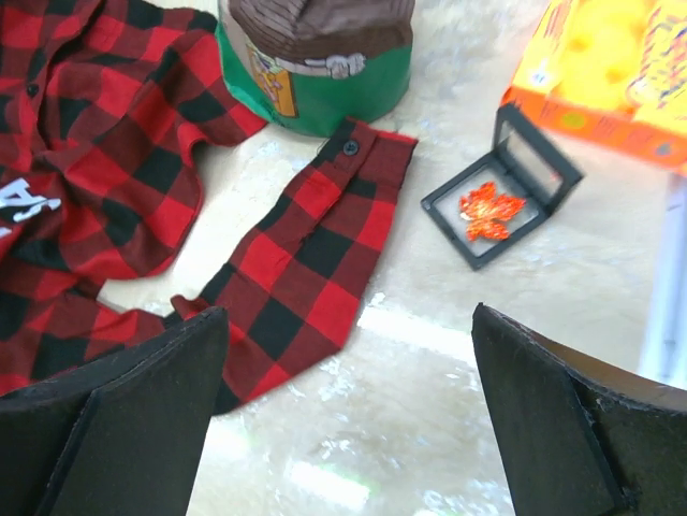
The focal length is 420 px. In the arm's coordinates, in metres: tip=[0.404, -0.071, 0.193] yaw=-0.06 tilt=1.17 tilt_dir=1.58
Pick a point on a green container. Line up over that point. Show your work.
Green container: pixel (306, 94)
Spot straight below the gripper: (390, 355)
Gap right in the picture ≈ -0.050 m
Gap up in the picture ≈ 0.181 m
Picture right, in the arm's axes = (cos(yaw), sin(yaw)) = (cos(-0.06), sin(-0.06)) = (0.998, -0.060)
Picture up, in the arm's axes = (-sin(yaw), cos(yaw)) = (0.060, 0.998)
Move = gap right × picture right + gap up × picture up = -0.050 × (0.998, -0.060) + 0.181 × (0.060, 0.998) = (-0.039, 0.184) m
Goal = tip + move = (0.404, -0.071) + (-0.039, 0.184) = (0.365, 0.113) m
Distance to move = √((-0.039)² + 0.184²) = 0.188 m
Lined up before the move (within 0.02 m)? 0.188 ≥ 0.02, so no
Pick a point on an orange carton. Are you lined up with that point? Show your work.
Orange carton: pixel (599, 77)
Spot straight below the gripper: (390, 355)
Gap right in the picture ≈ 0.162 m
Gap up in the picture ≈ 0.191 m
Picture right, in the arm's axes = (cos(yaw), sin(yaw)) = (cos(-0.06), sin(-0.06)) = (0.998, -0.060)
Picture up, in the arm's axes = (-sin(yaw), cos(yaw)) = (0.060, 0.998)
Move = gap right × picture right + gap up × picture up = 0.162 × (0.998, -0.060) + 0.191 × (0.060, 0.998) = (0.173, 0.181) m
Goal = tip + move = (0.404, -0.071) + (0.173, 0.181) = (0.577, 0.110) m
Distance to move = √(0.173² + 0.181²) = 0.250 m
Lined up (within 0.02 m)? 0.250 ≥ 0.02, so no
